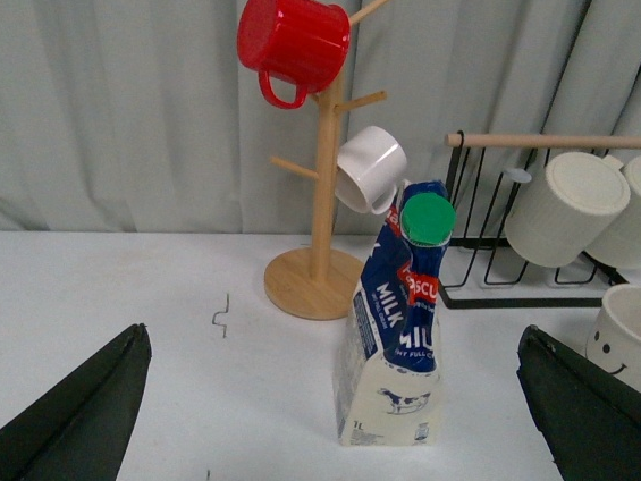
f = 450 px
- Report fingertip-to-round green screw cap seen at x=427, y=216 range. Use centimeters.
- 18.3 cm.
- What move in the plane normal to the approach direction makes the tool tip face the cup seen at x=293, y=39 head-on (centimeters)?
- 0.2 cm to the left and 2.5 cm up.
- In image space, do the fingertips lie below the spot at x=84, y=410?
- No.
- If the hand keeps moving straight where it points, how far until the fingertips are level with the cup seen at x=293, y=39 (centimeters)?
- 29.8 cm.
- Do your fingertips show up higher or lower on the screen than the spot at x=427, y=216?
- Lower.
